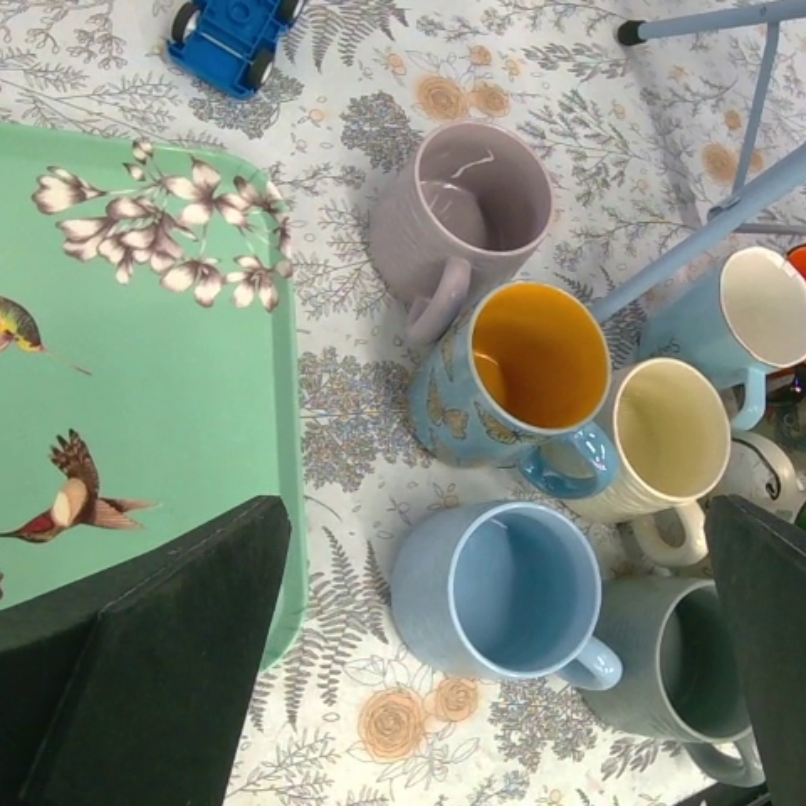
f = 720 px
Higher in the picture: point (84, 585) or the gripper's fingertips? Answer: the gripper's fingertips
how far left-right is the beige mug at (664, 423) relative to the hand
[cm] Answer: 10.5cm to the right
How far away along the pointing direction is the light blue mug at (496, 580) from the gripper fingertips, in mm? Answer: around 131mm
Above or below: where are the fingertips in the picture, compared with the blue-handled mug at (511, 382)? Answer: below
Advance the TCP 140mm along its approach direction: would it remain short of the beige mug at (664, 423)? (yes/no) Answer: yes
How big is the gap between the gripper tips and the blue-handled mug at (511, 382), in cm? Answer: around 32.7cm
